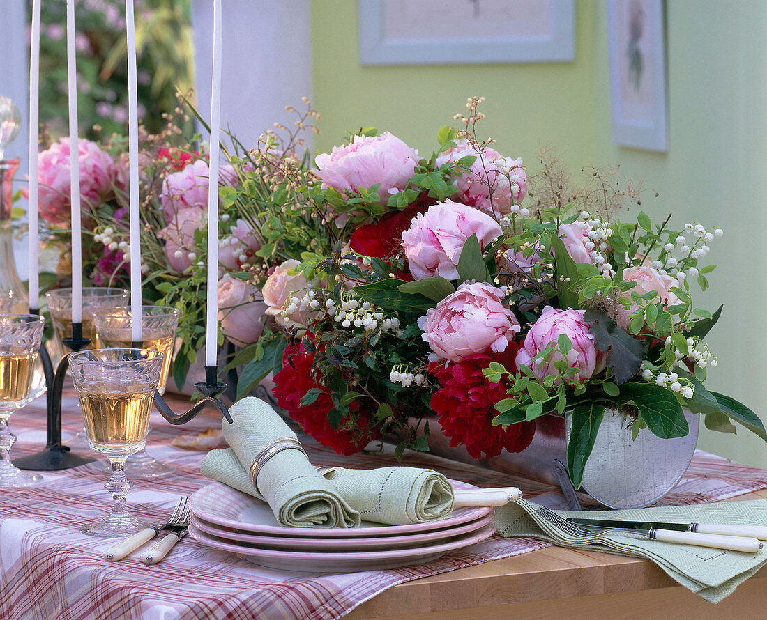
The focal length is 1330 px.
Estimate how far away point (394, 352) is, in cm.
112.3
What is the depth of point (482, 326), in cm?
103.2
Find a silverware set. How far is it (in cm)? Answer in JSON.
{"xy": [152, 532], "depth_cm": 98.8}
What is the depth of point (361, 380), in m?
1.14
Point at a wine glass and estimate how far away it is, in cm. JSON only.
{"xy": [116, 419], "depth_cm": 100.0}
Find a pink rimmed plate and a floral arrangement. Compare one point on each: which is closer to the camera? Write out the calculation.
Pink rimmed plate: pixel (342, 558), depth ≈ 90.8 cm
Floral arrangement: pixel (481, 301), depth ≈ 104.8 cm
Depths: 90.8 < 104.8
Closer to the camera: pink rimmed plate
